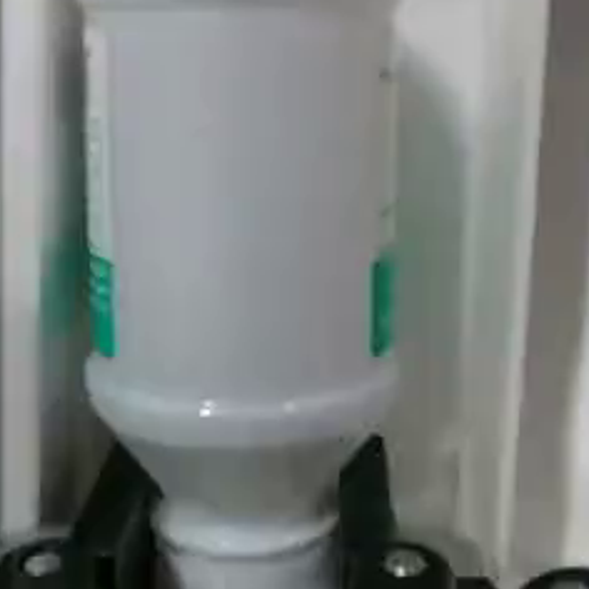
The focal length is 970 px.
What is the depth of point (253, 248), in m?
0.120
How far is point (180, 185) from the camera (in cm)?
11.9
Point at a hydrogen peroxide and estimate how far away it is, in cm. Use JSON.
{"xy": [235, 208], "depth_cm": 11.9}
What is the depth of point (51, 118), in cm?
13.1
